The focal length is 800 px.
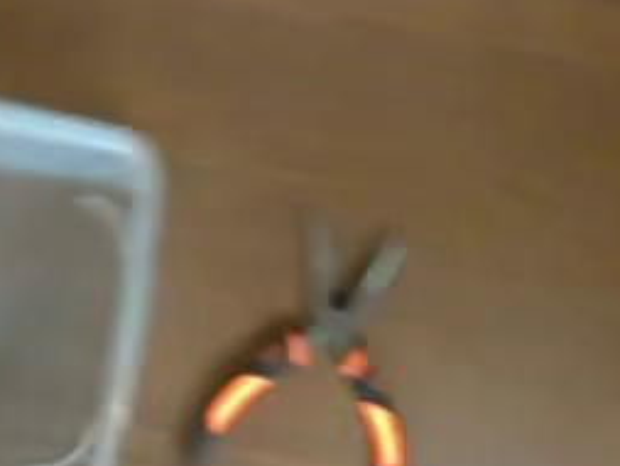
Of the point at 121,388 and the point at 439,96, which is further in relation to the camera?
the point at 439,96

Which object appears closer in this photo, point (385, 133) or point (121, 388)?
point (121, 388)

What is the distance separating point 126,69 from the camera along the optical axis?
0.437 m

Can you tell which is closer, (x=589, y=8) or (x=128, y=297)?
(x=128, y=297)

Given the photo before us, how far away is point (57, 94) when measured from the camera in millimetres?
432

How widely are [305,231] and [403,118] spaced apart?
0.084 m

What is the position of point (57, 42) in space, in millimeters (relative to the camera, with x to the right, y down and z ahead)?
(-137, -103, 435)

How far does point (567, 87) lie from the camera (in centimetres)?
45.9

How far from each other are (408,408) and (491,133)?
0.161 metres

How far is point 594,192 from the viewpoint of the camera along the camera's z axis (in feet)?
1.488

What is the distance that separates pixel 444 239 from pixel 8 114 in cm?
24.6

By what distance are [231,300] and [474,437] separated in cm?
15.3

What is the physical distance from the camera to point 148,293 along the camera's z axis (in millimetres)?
426

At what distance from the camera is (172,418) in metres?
0.420

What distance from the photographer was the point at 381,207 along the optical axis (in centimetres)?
44.2

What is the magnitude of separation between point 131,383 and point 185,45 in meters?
0.186

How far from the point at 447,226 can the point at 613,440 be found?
0.499 ft

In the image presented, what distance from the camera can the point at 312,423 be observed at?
1.398 feet

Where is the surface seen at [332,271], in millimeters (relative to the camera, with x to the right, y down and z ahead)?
(12, 21, 435)

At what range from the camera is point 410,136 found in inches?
17.61

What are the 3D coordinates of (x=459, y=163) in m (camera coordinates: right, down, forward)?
(0.084, -0.039, 0.448)
